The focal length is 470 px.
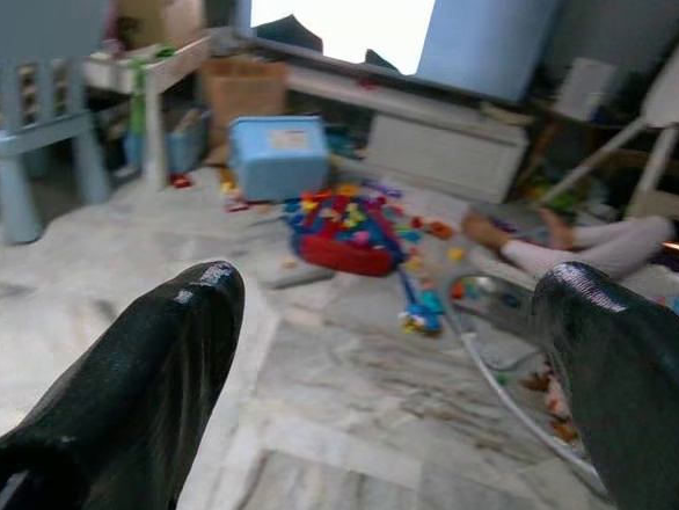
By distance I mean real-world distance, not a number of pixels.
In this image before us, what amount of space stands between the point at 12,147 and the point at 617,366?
1.334 m

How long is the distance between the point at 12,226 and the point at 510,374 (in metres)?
1.280

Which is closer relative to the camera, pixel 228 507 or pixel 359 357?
pixel 228 507

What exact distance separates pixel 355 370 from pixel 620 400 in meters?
1.016

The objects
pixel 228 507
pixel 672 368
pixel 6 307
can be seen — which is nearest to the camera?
pixel 672 368

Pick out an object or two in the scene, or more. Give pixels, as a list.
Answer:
- white high chair (676, 108)

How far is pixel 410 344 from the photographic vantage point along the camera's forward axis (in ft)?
3.776

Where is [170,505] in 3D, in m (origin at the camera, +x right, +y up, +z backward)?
(-0.027, -0.041, -0.077)

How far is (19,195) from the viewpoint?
3.829ft

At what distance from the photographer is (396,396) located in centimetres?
102.2

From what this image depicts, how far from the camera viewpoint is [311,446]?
2.976ft

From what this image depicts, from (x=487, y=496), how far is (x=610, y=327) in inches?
37.39

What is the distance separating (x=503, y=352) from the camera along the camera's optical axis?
3.889 ft

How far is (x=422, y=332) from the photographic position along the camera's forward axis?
119.3 centimetres

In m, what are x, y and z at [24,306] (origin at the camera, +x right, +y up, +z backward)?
(-0.696, -0.114, -1.057)

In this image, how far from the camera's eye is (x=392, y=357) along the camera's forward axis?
3.642 feet

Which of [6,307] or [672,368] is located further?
[6,307]

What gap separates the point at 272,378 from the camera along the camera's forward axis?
101.0cm
